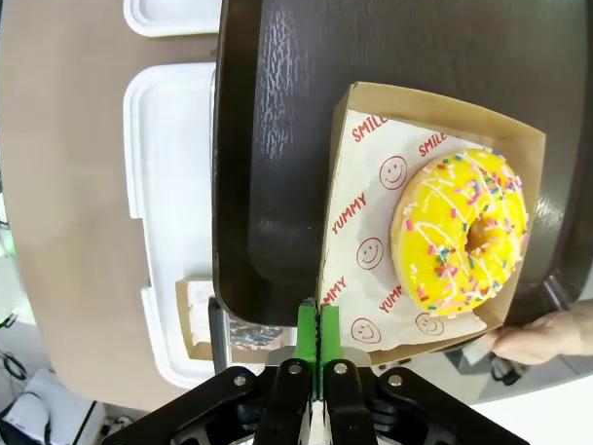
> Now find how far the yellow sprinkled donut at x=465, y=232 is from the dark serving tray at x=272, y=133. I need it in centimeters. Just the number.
12.9
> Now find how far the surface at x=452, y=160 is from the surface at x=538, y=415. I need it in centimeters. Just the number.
89.6
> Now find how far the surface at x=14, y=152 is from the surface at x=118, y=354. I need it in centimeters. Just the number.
36.3
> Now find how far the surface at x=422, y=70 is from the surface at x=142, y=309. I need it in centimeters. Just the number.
46.8
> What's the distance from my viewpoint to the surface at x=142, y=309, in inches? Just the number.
18.7
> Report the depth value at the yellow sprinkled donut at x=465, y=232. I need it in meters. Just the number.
0.156
